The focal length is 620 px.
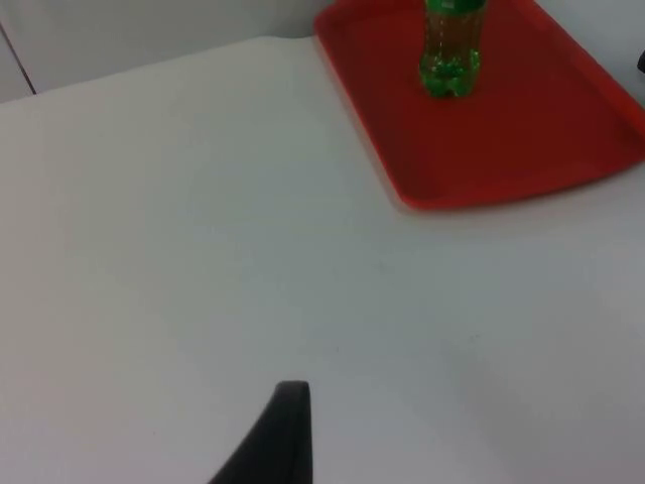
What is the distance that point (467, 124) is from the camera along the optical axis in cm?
61.6

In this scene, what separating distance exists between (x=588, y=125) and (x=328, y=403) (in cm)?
38.0

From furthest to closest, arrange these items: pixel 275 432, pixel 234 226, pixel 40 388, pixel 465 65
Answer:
1. pixel 465 65
2. pixel 234 226
3. pixel 40 388
4. pixel 275 432

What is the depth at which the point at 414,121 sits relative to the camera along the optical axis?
62.4cm

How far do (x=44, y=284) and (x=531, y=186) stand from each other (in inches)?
16.69

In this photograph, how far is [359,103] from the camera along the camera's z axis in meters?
0.639

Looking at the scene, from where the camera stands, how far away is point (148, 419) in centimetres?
43.5

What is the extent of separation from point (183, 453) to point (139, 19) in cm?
48.3

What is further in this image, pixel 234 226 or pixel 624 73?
pixel 624 73

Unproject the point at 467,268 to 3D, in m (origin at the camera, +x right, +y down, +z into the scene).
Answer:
(0.114, 0.013, 0.503)

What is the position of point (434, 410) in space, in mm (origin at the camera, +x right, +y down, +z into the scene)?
(74, 108, 425)

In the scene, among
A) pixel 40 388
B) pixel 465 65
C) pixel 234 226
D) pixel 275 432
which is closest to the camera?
pixel 275 432

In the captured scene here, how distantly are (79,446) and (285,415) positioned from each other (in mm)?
379

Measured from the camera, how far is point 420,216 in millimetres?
545

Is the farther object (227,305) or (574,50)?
(574,50)

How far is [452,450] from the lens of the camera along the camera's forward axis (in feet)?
1.333

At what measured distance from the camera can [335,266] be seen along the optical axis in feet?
1.684

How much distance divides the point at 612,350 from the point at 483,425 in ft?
0.373

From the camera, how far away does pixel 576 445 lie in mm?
403

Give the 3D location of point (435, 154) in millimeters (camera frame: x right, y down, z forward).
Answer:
(104, -94, 589)

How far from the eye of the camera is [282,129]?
636 mm

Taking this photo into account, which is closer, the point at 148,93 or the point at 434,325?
the point at 434,325

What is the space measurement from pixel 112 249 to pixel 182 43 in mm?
298
